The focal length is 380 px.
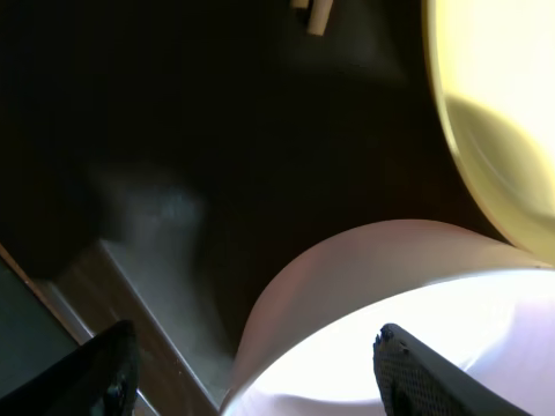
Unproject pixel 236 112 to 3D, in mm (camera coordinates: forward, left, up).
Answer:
(101, 11, 26)

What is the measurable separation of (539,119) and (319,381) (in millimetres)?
114

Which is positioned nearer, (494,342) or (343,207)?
(343,207)

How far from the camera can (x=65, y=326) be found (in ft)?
0.403

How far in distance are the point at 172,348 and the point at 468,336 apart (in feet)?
0.357

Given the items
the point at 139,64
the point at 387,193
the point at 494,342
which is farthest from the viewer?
the point at 494,342

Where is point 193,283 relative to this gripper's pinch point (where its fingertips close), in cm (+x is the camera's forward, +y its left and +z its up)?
(2.7, 2.2, 0.9)

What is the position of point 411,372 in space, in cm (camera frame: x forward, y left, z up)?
(7.6, -2.7, -3.3)

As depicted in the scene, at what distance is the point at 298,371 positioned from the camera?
14.0cm

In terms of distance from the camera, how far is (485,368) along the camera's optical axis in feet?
0.471

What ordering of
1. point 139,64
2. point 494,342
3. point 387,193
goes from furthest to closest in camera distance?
point 494,342 → point 387,193 → point 139,64

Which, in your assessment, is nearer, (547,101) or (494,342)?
(547,101)

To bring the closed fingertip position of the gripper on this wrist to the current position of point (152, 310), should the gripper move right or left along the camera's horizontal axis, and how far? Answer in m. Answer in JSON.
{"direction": "left", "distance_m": 0.036}

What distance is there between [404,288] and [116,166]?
0.262 ft

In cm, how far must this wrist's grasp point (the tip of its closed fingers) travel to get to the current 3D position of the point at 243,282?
3.1

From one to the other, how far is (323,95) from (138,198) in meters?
0.060

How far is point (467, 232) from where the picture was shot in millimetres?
105

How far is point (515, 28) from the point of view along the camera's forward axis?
0.098 m

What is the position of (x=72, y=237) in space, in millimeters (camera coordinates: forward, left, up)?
(109, 61, -9)

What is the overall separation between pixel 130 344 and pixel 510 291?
0.120 metres

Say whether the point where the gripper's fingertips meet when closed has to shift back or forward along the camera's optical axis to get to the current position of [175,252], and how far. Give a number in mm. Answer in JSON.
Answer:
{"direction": "forward", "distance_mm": 21}

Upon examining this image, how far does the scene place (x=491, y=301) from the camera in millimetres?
133

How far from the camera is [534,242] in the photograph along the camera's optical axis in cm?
11.3

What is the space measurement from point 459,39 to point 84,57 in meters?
0.094

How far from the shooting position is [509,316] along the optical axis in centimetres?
13.3

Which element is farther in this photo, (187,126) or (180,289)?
(180,289)

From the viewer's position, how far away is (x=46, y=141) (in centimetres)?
9.7
